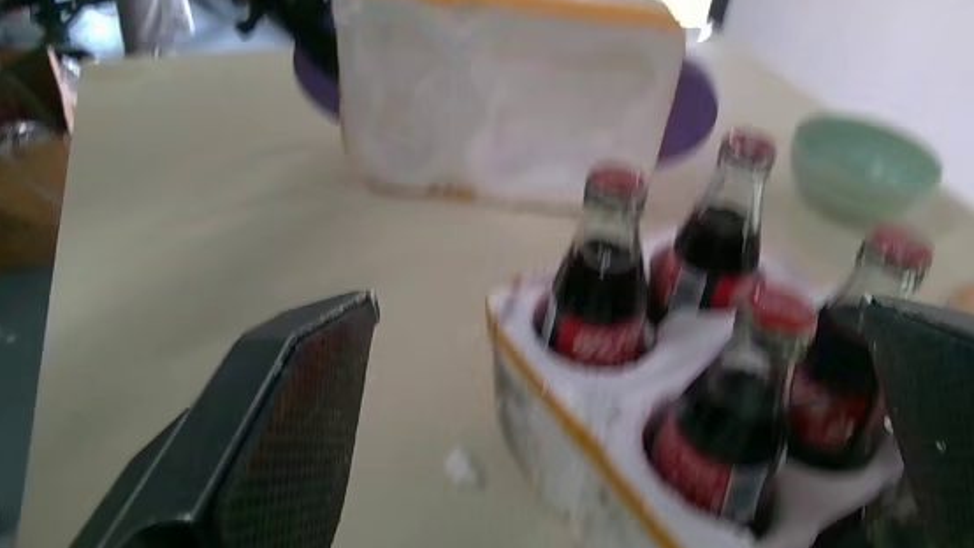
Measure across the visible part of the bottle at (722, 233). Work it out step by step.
Actual size ≈ 9.9 cm
Opposite edges: (679, 307), (774, 146)
Apparent size = √((774 - 679)² + (307 - 146)²) = 187 px
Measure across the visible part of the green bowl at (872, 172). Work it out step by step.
Actual size ≈ 12.5 cm
Opposite edges: (792, 153), (933, 188)
Apparent size = √((933 - 792)² + (188 - 153)²) = 145 px
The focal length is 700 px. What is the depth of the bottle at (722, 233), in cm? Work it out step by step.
Depth = focal length × actual size / apparent size = 700 × 9.9 / 187 = 37.1 cm
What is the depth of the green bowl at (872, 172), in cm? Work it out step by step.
Depth = focal length × actual size / apparent size = 700 × 12.5 / 145 = 60.3 cm
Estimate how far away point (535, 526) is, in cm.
37.3
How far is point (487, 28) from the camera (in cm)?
49.3
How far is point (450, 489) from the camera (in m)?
0.387
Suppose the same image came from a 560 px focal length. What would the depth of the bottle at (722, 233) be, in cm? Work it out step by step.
Depth = focal length × actual size / apparent size = 560 × 9.9 / 187 = 29.6 cm
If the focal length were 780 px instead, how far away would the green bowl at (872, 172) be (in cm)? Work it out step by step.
Depth = focal length × actual size / apparent size = 780 × 12.5 / 145 = 67.2 cm
